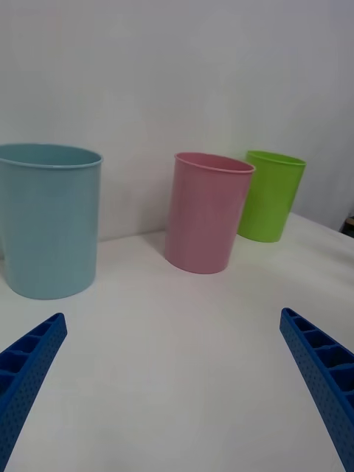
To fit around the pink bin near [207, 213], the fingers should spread 0.133 m.
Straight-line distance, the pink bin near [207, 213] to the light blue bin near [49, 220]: 0.258 m.
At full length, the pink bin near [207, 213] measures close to 0.259 m.
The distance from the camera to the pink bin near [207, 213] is 0.510 m.
